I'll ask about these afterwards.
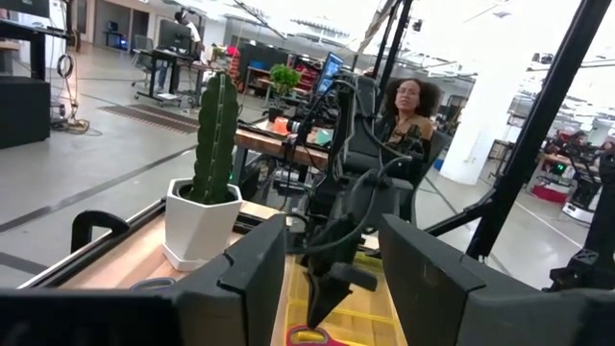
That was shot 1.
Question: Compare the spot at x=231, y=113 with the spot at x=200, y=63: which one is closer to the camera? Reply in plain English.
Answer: The closer one is the spot at x=231, y=113.

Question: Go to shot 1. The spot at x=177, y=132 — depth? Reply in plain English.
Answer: Somewhere near 4.57m.

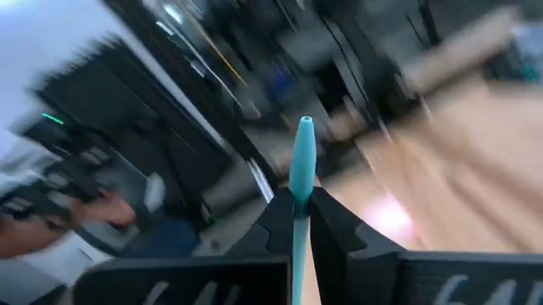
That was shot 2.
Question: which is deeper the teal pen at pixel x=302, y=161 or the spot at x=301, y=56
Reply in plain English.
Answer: Farther: the spot at x=301, y=56

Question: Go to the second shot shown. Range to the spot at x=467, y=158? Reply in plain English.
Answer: Somewhere near 0.48m.

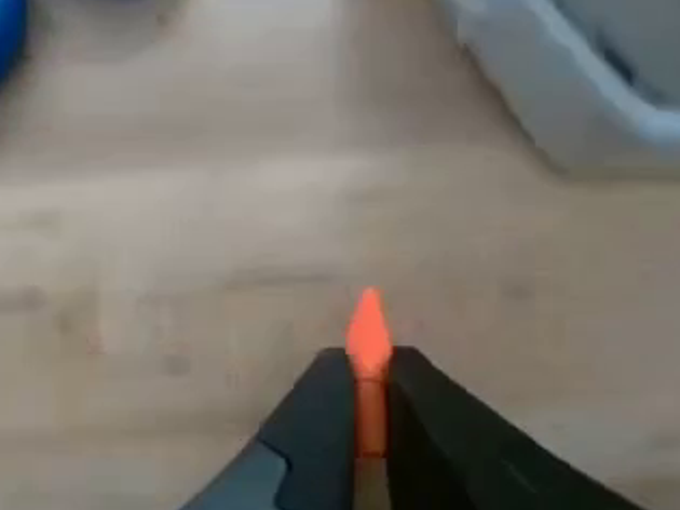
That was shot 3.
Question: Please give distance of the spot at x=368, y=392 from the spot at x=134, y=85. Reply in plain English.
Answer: Roughly 0.07m in a straight line.

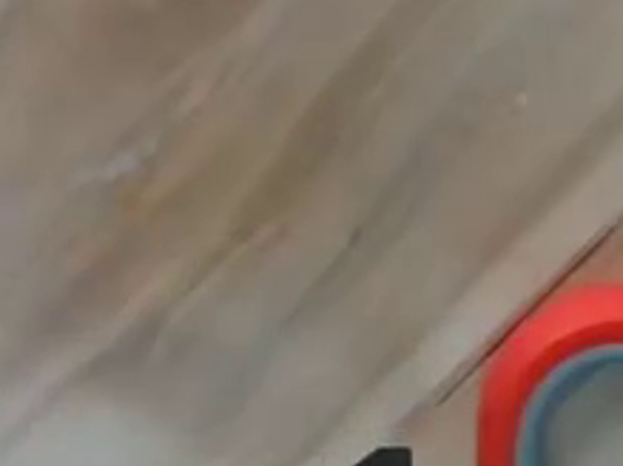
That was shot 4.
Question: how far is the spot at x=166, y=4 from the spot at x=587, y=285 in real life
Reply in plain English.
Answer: roughly 0.05m

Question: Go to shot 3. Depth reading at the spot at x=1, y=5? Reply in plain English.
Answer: Close to 0.11m.

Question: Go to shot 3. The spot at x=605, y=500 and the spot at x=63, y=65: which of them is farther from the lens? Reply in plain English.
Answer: The spot at x=63, y=65 is farther.

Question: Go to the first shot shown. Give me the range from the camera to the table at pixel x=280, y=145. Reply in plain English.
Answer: About 1.78m.

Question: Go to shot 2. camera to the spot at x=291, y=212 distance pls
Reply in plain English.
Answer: It's roughly 0.08m from the lens.

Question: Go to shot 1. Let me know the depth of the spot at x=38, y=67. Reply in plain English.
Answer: Its depth is about 3.39m.

